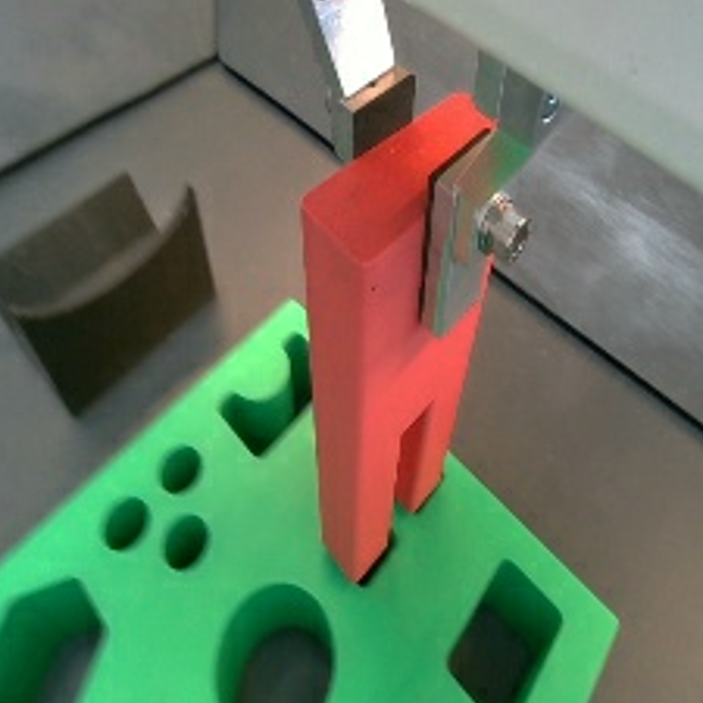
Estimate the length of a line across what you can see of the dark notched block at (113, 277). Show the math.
Real size ~ 10.9 cm
Endpoints: (69, 214), (158, 339)
Apparent size = sqrt((158 - 69)**2 + (339 - 214)**2) = 153 px
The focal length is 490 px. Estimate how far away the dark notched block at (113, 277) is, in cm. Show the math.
Distance from the camera = focal length * real size / apparent size = 490 * 10.9 / 153 = 34.9 cm
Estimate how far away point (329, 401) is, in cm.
15.5
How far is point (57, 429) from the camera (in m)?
0.322
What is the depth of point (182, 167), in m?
0.460
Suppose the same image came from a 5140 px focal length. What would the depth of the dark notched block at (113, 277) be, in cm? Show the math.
Distance from the camera = focal length * real size / apparent size = 5140 * 10.9 / 153 = 366.2 cm
